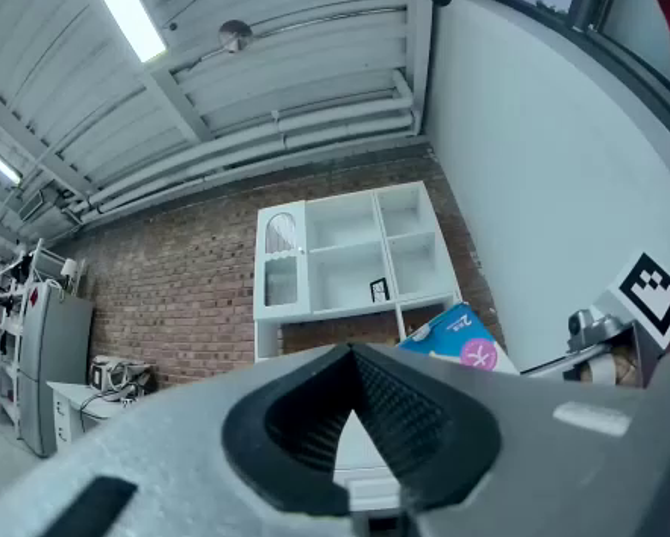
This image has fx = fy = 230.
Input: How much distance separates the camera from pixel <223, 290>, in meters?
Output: 1.56 meters
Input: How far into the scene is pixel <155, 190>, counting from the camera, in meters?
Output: 1.80 meters
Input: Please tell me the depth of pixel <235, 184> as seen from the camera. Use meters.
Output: 1.89 meters
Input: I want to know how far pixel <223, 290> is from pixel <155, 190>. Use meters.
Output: 1.31 meters
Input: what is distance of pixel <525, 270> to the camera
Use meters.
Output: 0.90 meters
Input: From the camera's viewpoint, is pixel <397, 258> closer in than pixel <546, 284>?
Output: no
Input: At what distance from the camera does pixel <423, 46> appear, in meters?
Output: 1.01 meters
